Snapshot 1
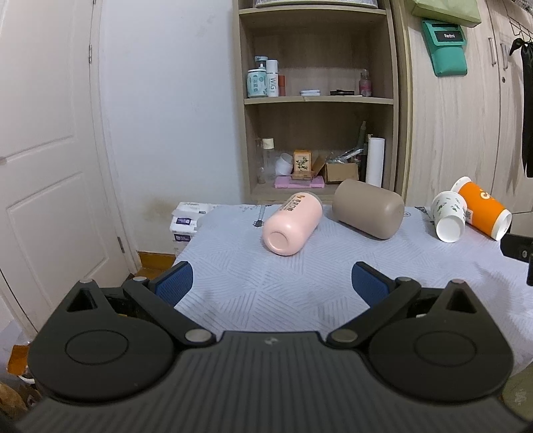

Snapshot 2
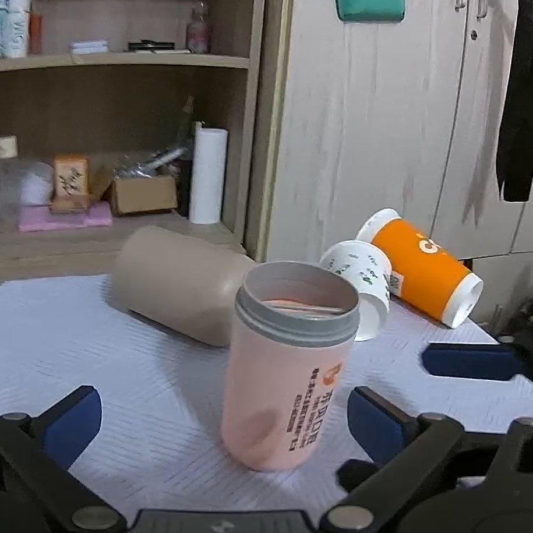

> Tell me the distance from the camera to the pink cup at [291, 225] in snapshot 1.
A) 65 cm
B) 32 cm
B) 32 cm
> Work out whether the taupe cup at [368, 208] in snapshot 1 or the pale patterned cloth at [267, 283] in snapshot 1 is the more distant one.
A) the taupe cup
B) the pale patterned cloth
A) the taupe cup
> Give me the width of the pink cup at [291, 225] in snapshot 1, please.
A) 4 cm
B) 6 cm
B) 6 cm
